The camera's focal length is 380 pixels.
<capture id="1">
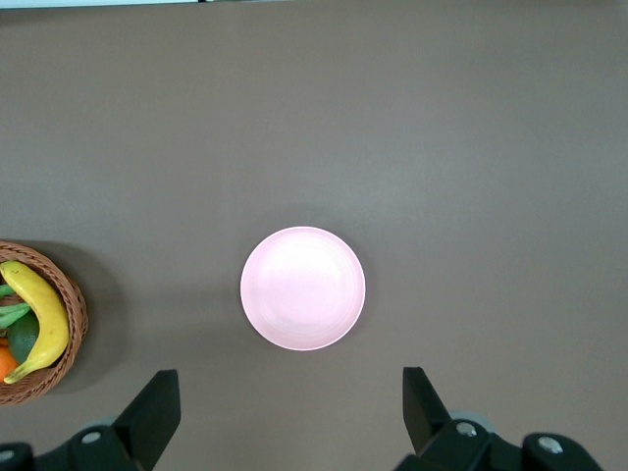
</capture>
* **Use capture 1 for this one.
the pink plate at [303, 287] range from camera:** 620mm
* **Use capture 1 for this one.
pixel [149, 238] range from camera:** 622mm
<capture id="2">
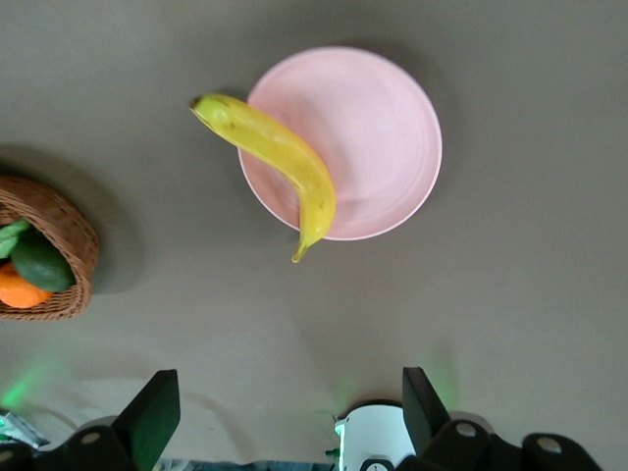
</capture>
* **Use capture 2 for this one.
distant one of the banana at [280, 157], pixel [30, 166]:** pixel [30, 166]
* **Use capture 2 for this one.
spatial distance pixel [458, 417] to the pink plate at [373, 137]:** 510mm
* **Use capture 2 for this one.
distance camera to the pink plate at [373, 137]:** 372mm
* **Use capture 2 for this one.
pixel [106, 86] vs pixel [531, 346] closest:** pixel [106, 86]
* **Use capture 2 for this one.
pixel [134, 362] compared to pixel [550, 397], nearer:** pixel [550, 397]
